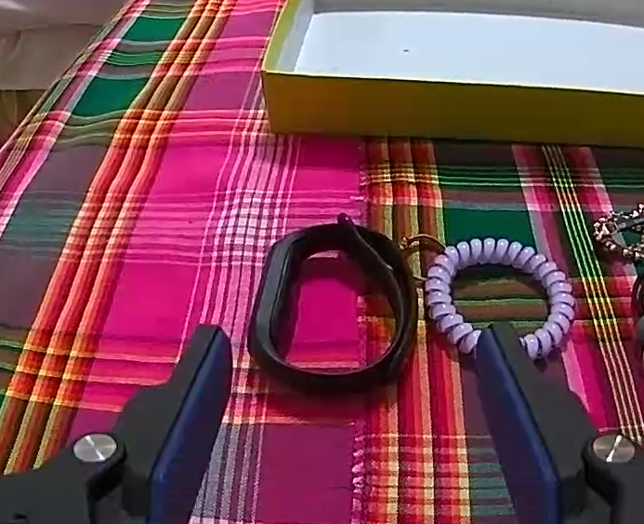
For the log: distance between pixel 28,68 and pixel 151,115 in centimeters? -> 46.1 cm
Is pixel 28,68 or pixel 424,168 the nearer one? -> pixel 424,168
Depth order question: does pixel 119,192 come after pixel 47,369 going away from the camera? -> yes
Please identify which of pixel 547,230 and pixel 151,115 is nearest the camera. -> pixel 547,230
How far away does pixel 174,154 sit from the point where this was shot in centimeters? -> 26.6 cm
